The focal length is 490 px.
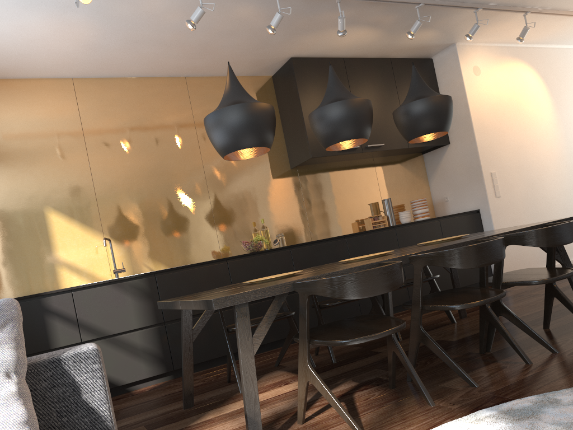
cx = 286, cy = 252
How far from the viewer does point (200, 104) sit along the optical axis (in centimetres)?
507

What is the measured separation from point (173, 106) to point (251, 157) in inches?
92.6

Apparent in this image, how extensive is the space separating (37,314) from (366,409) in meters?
2.53

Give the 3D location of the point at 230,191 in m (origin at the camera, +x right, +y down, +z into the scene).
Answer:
(-0.58, -0.63, 5.12)

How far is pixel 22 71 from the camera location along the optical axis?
167 inches

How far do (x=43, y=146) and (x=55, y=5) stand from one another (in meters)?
1.37

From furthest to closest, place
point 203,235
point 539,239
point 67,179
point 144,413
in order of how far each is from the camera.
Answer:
point 203,235 > point 67,179 > point 144,413 > point 539,239

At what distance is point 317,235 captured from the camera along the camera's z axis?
5.54m

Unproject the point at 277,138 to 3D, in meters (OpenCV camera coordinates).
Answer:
(-0.10, -1.25, 5.44)

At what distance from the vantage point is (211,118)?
106 inches

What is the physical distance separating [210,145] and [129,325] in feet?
6.87

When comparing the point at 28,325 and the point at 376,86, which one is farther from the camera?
the point at 376,86

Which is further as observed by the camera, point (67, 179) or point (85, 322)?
point (67, 179)

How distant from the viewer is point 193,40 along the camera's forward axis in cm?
429

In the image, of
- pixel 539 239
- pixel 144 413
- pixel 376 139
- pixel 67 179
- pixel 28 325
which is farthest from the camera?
pixel 376 139

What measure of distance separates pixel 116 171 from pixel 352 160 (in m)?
2.69

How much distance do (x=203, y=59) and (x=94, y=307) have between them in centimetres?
254

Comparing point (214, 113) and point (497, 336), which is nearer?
point (214, 113)

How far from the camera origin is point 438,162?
20.2ft

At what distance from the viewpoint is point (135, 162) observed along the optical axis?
4720 millimetres

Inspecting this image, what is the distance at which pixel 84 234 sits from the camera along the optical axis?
4.45 metres

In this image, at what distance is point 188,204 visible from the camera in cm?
491

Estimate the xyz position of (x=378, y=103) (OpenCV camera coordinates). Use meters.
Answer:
(1.02, -1.66, 5.51)
